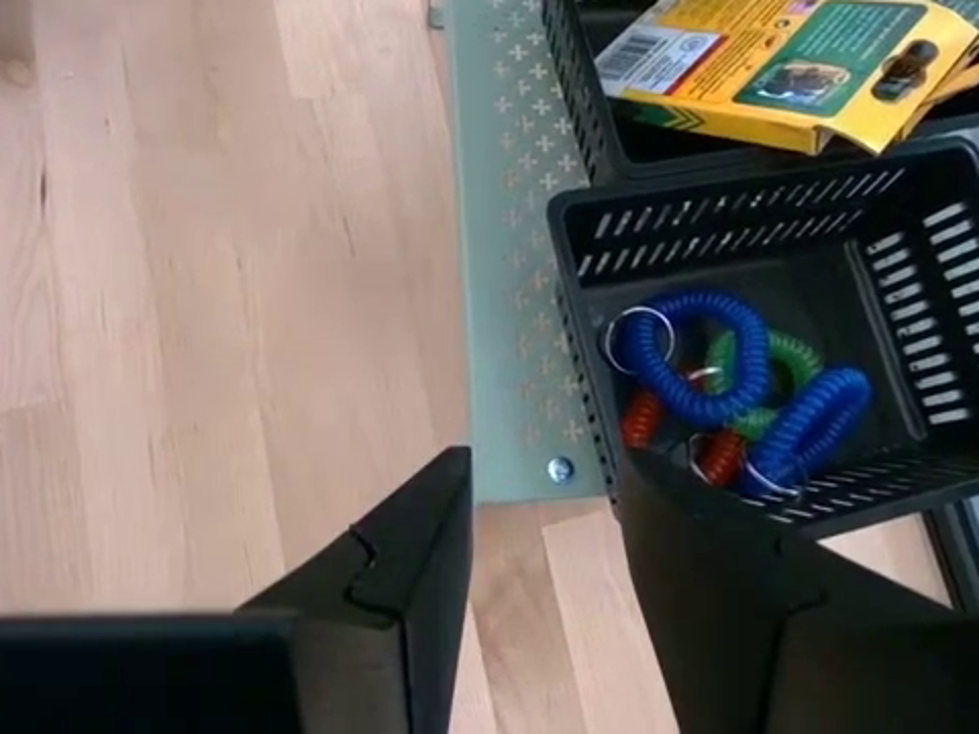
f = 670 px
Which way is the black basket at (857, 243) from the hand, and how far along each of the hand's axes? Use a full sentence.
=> Reaching the black basket at (857, 243) means the fingers travel 13.6 centimetres right, 0.9 centimetres up and 16.9 centimetres forward.
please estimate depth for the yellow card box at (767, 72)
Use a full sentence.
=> The camera sees the yellow card box at (767, 72) at a depth of 21.7 centimetres.
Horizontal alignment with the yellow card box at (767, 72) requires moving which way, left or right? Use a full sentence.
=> Horizontally, the yellow card box at (767, 72) is offset from the gripper to the right.
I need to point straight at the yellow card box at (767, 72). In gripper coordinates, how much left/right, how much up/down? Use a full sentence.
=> The in-plane displacement from the gripper axis to the yellow card box at (767, 72) amounts to 8.0 centimetres right and 7.0 centimetres up.
